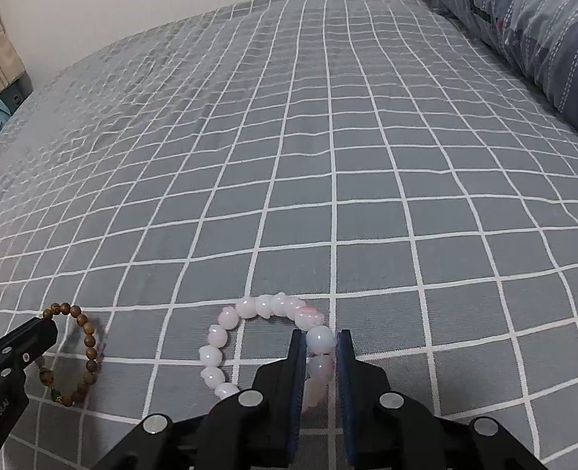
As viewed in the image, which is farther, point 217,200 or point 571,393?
point 217,200

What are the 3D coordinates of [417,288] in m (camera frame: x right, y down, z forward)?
(0.071, 0.029, 0.158)

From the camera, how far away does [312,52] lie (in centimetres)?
46.9

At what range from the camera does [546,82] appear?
28.0cm

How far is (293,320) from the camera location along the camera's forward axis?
0.160 m

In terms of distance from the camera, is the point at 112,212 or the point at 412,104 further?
the point at 412,104

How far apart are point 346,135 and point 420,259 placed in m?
0.157

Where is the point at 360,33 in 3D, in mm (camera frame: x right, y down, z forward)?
(125, -403, 501)

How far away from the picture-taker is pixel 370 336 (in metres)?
0.146

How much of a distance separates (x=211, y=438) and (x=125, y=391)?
12.4 cm

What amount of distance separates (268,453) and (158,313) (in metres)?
0.142

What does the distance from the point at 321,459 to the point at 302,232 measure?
0.453 feet

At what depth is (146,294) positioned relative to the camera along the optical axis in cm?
18.9

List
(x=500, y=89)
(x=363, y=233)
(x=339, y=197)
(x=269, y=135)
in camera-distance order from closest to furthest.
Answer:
(x=363, y=233), (x=339, y=197), (x=269, y=135), (x=500, y=89)

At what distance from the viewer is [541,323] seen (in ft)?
0.403

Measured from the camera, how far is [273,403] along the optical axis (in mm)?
73

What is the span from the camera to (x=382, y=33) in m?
0.492

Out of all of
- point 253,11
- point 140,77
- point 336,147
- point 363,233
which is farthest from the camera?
point 253,11

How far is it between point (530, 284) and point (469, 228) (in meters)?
0.057

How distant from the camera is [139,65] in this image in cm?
61.2

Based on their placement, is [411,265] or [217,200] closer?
[411,265]

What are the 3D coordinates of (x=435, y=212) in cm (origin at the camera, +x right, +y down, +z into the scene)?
(10.0, -1.7, 19.5)

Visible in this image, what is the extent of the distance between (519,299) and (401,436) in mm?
135
